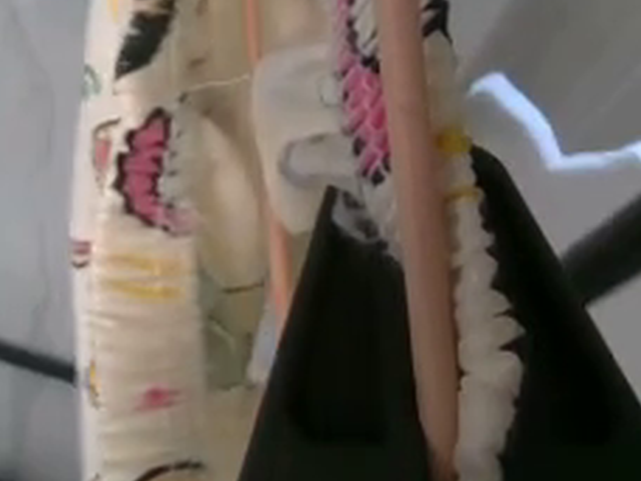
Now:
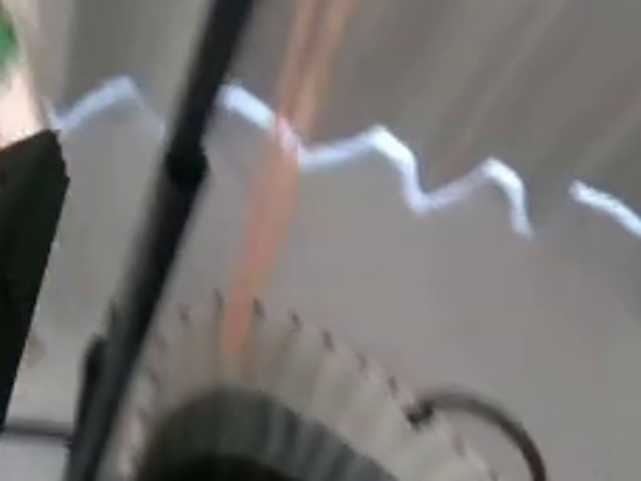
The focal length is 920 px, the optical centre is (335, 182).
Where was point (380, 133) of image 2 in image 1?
out of view
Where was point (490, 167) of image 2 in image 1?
out of view
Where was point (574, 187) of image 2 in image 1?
out of view
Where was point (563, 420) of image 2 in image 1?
out of view
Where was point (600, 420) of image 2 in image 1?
out of view
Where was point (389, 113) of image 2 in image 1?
out of view
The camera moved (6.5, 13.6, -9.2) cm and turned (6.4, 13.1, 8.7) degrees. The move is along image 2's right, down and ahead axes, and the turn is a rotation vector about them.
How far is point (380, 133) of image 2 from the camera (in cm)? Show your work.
Match in image 1: out of view, so can't triangulate
Depth by eye ≈ 147.3 cm
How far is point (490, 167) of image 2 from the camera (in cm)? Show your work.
Match in image 1: out of view, so can't triangulate
Depth by eye ≈ 151.9 cm
